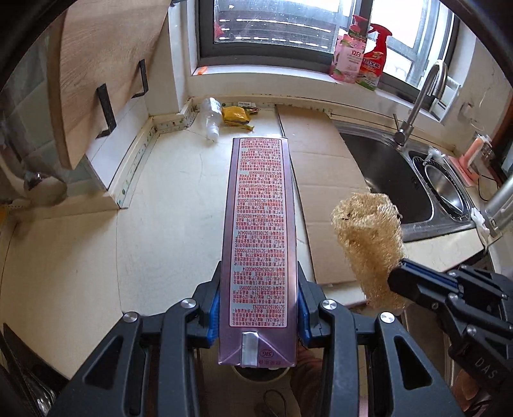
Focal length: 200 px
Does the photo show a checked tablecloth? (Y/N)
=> N
Locate the tall pink carton and estimate the distance from the camera (inches). Write 'absent' for anything that's not in the picture.
=> [260, 225], 3.8 inches
